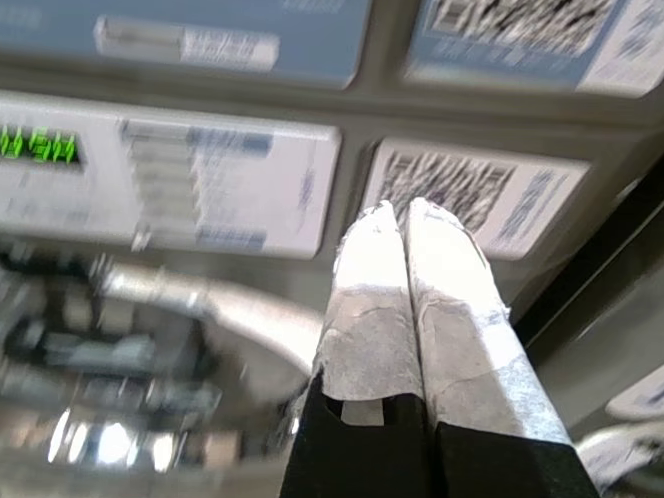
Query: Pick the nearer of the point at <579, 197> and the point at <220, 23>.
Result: point at <220, 23>
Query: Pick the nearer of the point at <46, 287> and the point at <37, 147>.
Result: point at <37, 147>
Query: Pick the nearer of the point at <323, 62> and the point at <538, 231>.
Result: point at <323, 62>
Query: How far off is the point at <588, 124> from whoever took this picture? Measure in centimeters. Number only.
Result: 27.0
